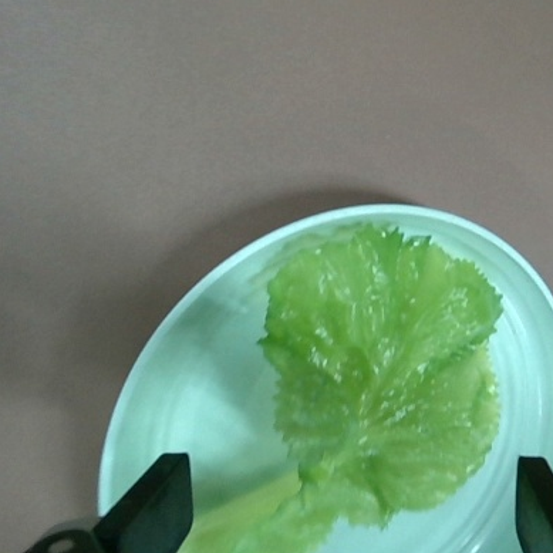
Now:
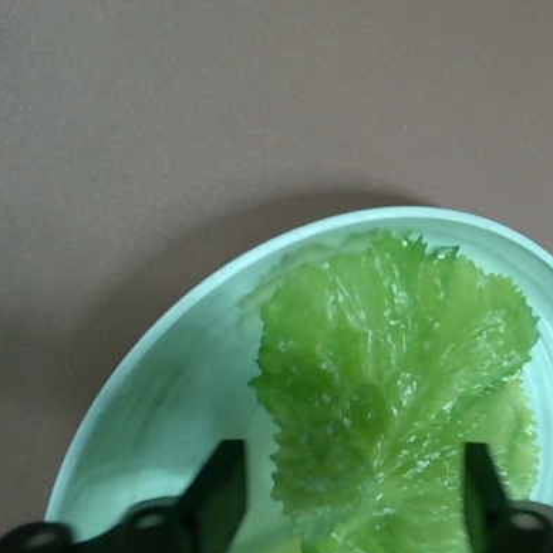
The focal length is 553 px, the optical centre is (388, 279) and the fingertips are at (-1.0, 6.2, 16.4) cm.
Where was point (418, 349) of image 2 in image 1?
[396, 319]
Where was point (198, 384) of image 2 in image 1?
[218, 343]
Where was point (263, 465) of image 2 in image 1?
[267, 404]
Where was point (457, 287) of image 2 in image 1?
[429, 270]
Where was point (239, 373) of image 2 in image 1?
[250, 334]
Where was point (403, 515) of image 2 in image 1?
[384, 456]
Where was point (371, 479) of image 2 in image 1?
[355, 422]
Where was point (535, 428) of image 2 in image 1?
[497, 388]
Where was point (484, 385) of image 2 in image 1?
[451, 351]
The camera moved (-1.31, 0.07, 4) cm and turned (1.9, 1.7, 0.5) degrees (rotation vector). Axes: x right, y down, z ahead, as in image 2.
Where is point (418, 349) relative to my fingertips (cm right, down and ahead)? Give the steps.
Same point in image 1: (396, 319)
Lens distortion: small
With the camera's turn undone = (396, 319) rotated by (-1.9, -1.7, -0.5) degrees = (380, 337)
Shift in x = 380 − 418 = -38 px
Pixels from centre = 380 − 388 = -8 px
Depth = (focal length × move right − pixels from centre × move ahead) ÷ shift = (553 × (-1.31) − (-8) × 4) ÷ (-38) = (-724.43 − (-32)) ÷ (-38) = -692.43 ÷ (-38) = 18.2 cm
Right of the camera = (x − centre x) × depth ÷ focal length = (418 − 388) × 18.2 ÷ 553 = 1.0 cm
Down from the camera = (y − centre y) × depth ÷ focal length = (349 − 279) × 18.2 ÷ 553 = 2.3 cm
Offset = (right, down, depth) − fingertips = (1.0, 2.3, 18.2) − (-1.0, 6.2, 16.4) = (2.0, -3.9, 1.8) cm
Would the fingertips close on that exact spot? no
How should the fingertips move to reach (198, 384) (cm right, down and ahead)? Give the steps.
Same point in image 1: (218, 343)
Lens distortion: small
With the camera's turn undone = (218, 343) rotated by (-1.9, -1.7, -0.5) degrees = (200, 364)
Shift in y = 364 − 384 = -20 px
Pixels from centre = 364 − 279 = 85 px
Depth = (focal length × move down − pixels from centre × move ahead) ÷ shift = (553 × 0.07 − 85 × 4) ÷ (-20) = (38.71 − 340) ÷ (-20) = -301.29 ÷ (-20) = 15.1 cm
Right of the camera = (x − centre x) × depth ÷ focal length = (198 − 388) × 15.1 ÷ 553 = -5.2 cm
Down from the camera = (y − centre y) × depth ÷ focal length = (384 − 279) × 15.1 ÷ 553 = 2.9 cm
Offset = (right, down, depth) − fingertips = (-5.2, 2.9, 15.1) − (-1.0, 6.2, 16.4) = (-4.2, -3.3, -1.3) cm
Would the fingertips close on that exact spot? no
